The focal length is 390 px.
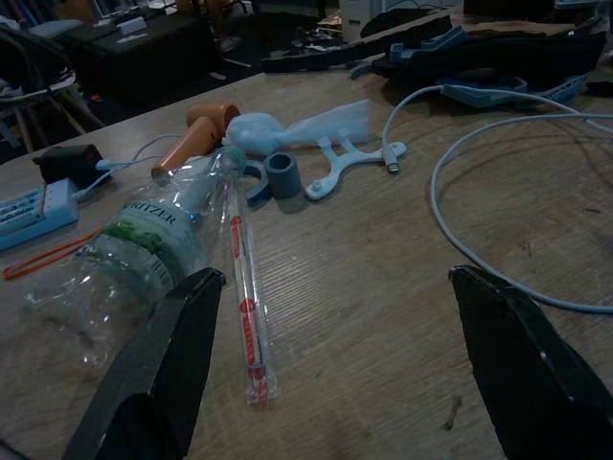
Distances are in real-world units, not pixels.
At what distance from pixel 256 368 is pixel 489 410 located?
167 millimetres

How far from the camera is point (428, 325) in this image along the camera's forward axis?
230 mm

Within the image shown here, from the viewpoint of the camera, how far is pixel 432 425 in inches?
7.47

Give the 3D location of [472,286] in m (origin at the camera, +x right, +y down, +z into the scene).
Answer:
(0.041, 0.014, 0.099)

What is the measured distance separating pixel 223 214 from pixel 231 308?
10.0cm

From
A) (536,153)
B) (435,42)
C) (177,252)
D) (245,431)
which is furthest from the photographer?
(435,42)

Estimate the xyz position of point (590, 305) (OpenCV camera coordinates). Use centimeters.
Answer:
(15.9, 4.3, 22.0)

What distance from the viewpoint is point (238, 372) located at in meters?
0.231

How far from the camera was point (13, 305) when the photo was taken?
315mm

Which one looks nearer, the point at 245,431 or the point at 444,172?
the point at 245,431

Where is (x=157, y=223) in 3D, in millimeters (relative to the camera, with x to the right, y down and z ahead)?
(-101, -4, 256)

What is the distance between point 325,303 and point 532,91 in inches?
12.67

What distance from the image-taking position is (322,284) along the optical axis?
26.8 cm

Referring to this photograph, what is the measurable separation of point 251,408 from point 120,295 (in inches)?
4.03

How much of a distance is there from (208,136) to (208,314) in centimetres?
35.0

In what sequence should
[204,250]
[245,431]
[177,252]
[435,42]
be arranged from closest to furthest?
1. [245,431]
2. [177,252]
3. [204,250]
4. [435,42]

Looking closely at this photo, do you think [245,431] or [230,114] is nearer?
[245,431]

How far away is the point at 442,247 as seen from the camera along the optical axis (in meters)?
0.272

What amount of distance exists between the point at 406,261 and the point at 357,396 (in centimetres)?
10.0

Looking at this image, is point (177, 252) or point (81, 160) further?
point (81, 160)

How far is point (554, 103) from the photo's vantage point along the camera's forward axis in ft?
1.175

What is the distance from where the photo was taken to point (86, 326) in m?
0.223

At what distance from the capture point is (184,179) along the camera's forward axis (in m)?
0.319
